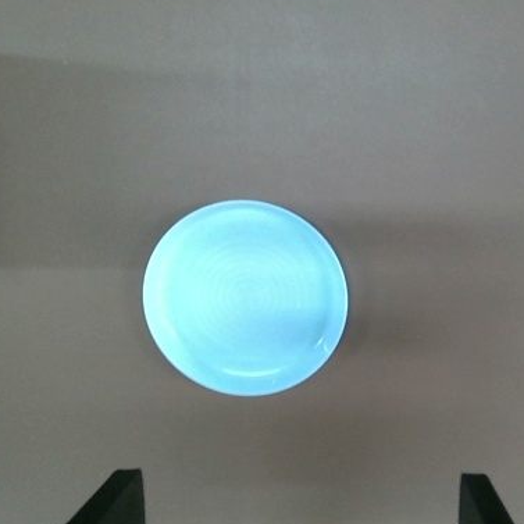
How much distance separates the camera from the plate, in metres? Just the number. 0.503
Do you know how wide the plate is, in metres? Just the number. 0.187
